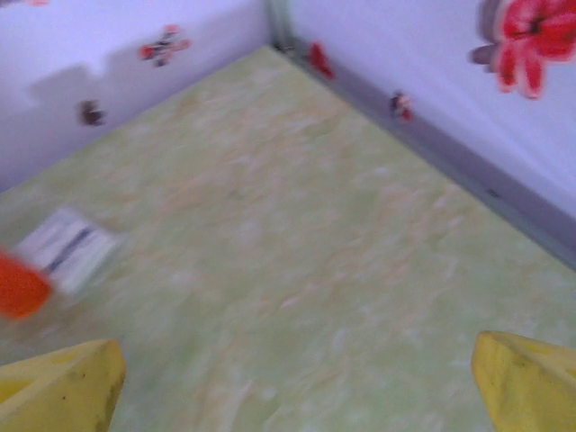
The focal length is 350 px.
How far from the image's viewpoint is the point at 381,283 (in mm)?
315

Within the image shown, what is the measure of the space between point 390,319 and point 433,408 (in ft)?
0.23

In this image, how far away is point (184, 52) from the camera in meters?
0.50

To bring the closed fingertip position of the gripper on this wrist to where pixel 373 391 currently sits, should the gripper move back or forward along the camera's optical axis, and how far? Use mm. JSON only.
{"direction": "forward", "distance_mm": 177}

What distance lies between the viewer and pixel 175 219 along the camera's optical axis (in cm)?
39.1

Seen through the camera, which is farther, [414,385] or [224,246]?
[224,246]

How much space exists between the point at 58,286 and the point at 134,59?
31.0 centimetres

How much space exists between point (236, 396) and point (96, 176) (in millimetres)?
329

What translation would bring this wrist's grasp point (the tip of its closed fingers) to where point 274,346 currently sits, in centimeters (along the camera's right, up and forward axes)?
(-1.6, -7.5, 20.7)

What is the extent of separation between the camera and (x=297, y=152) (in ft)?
1.36

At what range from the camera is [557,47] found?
25.9 cm

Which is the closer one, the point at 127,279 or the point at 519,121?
the point at 519,121

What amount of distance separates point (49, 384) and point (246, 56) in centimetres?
54.8

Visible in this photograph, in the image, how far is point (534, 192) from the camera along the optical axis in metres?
0.34

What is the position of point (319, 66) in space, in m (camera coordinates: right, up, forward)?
(0.046, 0.241, 0.559)

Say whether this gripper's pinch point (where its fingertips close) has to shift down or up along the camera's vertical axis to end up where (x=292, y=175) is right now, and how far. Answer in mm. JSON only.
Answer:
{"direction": "up", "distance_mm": 83}

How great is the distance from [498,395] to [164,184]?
403mm

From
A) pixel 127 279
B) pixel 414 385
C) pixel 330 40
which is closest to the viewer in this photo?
pixel 414 385

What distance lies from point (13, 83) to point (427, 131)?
502 millimetres

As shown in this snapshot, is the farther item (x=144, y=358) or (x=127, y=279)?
(x=127, y=279)

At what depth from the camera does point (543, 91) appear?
286mm

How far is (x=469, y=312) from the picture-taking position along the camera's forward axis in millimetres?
289

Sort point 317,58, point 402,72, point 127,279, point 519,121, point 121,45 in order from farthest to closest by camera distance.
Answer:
point 317,58, point 121,45, point 402,72, point 127,279, point 519,121

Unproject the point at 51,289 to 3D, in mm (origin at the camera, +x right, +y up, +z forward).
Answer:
(-251, -77, 365)

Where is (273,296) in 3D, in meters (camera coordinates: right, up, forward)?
(-0.016, -0.074, 0.324)

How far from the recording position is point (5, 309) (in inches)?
13.11

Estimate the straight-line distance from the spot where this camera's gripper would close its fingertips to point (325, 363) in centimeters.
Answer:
21.3
